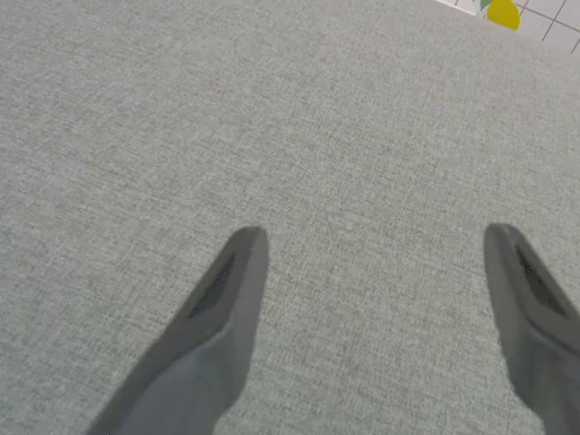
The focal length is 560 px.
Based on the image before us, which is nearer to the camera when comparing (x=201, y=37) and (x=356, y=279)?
(x=356, y=279)

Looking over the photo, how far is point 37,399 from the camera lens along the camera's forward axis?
0.527 feet

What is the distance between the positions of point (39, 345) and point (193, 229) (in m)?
0.06

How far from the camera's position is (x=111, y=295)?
7.23 inches

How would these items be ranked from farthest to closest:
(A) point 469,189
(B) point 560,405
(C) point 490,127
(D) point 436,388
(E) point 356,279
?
(C) point 490,127 > (A) point 469,189 > (E) point 356,279 > (D) point 436,388 > (B) point 560,405

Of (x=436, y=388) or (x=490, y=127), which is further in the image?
(x=490, y=127)

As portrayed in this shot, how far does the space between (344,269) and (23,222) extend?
111 millimetres

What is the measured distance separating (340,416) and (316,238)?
0.07 m

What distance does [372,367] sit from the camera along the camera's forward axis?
0.18m

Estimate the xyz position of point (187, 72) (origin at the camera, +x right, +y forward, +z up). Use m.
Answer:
(-0.047, 0.264, 0.068)

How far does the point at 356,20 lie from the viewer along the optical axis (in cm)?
32.6

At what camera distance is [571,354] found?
7.9 cm

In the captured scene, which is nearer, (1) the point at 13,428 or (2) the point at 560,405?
(2) the point at 560,405

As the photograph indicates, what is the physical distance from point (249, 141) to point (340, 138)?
0.135 feet

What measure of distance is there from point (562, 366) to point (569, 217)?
0.597 ft

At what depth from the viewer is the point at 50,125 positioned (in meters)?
0.23

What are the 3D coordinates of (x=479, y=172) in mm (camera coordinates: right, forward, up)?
(88, 249, 21)

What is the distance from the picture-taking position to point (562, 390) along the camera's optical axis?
76 millimetres

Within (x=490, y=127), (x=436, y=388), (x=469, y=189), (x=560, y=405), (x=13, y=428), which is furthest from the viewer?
(x=490, y=127)

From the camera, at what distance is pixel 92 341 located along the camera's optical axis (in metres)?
0.17

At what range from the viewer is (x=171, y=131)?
236 mm

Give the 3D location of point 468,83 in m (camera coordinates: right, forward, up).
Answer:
(0.099, 0.298, 0.075)

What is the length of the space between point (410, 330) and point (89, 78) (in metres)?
0.17
